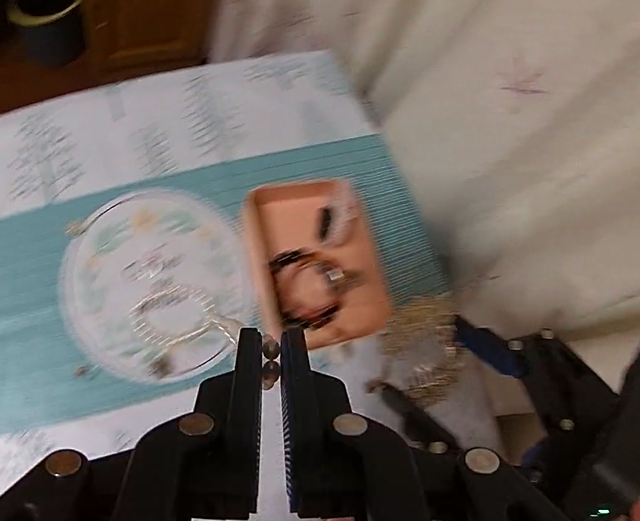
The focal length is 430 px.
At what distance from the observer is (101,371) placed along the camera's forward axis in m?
0.376

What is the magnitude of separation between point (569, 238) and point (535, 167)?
79 millimetres

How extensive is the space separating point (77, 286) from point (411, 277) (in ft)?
1.282

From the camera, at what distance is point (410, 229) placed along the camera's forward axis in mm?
549

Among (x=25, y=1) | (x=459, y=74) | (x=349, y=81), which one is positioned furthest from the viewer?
(x=25, y=1)

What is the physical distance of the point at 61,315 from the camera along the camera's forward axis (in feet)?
1.228

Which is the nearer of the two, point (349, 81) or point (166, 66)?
point (349, 81)

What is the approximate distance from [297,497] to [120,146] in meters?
0.468

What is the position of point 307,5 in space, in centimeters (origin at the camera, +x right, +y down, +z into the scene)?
(-1.0, -45.9, 67.4)

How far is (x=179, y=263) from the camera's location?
0.433 meters

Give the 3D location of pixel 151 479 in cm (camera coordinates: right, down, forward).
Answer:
(-2.7, 3.7, 6.1)

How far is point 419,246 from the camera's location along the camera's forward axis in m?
0.547

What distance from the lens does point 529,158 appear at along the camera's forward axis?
0.391 m

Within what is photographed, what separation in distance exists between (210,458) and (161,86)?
0.511 metres

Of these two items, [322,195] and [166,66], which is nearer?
[322,195]

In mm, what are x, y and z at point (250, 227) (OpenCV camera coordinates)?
(-70, -32, 423)

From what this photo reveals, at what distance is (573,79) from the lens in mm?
302

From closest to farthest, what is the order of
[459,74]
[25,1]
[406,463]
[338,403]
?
[406,463] < [338,403] < [459,74] < [25,1]

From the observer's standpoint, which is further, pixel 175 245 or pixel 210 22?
pixel 210 22

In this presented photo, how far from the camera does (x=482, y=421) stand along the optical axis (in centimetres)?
51.5

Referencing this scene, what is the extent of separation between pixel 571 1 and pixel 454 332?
0.287 metres

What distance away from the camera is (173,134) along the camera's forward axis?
46.8cm

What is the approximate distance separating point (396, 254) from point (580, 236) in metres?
0.233
